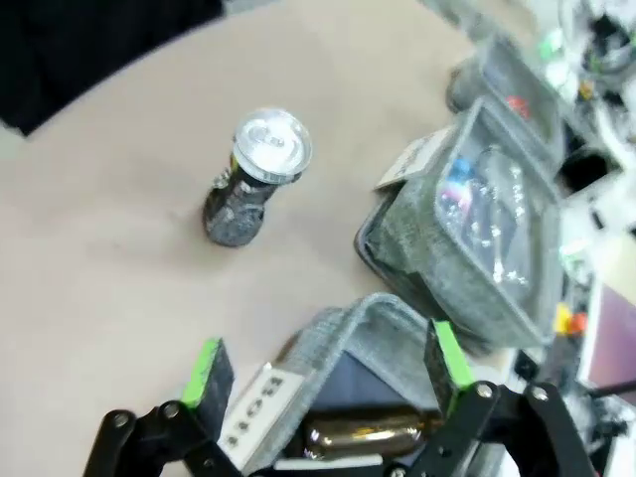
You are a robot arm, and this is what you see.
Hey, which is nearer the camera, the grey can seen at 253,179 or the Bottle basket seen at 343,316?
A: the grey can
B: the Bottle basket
A
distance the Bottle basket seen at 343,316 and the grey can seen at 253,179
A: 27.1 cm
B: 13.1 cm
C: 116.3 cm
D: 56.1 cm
B
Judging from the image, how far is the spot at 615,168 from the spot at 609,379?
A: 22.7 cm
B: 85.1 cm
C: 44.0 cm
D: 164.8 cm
D
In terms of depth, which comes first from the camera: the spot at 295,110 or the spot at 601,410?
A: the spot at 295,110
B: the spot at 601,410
A
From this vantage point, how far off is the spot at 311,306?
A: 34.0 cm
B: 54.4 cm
A
